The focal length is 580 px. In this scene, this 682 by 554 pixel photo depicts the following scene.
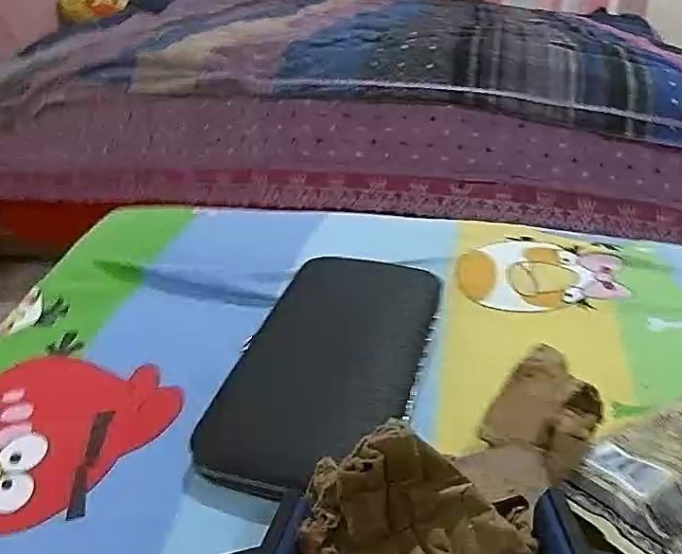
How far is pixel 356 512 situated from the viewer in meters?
0.102

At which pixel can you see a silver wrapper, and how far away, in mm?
(677, 518), 164 mm

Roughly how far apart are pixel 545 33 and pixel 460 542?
4.156 feet

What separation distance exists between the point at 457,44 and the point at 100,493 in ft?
3.312

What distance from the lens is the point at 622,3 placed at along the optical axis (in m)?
2.345

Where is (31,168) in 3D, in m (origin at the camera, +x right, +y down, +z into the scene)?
(-0.732, -0.276, 1.234)

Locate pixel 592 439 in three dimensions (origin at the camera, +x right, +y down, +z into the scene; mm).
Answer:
(106, 68, 225)

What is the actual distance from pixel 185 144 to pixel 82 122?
261 millimetres

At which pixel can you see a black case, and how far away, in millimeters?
(322, 376), 252 millimeters

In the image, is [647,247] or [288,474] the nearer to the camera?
[288,474]

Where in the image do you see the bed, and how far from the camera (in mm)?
(365, 111), 1013 mm

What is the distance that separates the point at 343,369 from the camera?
10.00 inches

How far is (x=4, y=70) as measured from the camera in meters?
1.344

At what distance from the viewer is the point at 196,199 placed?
1.172m

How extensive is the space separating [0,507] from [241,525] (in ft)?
0.367

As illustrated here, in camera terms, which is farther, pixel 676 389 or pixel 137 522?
pixel 676 389

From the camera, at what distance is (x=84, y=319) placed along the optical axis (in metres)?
0.325

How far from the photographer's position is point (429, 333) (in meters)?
0.280

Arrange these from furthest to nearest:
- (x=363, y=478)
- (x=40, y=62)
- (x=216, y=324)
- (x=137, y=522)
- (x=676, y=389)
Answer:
(x=40, y=62)
(x=216, y=324)
(x=676, y=389)
(x=137, y=522)
(x=363, y=478)

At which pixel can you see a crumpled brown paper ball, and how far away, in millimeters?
(417, 542), 100 millimeters

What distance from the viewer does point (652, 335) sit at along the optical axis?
28.6cm
